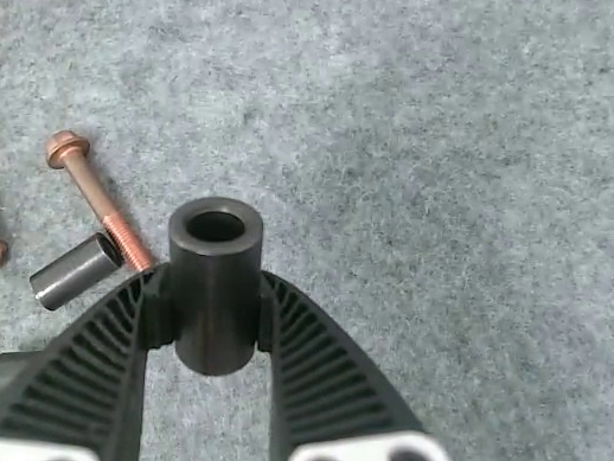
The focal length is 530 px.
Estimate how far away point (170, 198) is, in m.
0.239
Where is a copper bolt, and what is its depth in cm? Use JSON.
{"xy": [66, 147], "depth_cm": 24.0}
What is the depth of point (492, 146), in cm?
22.1
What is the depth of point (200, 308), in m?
0.115
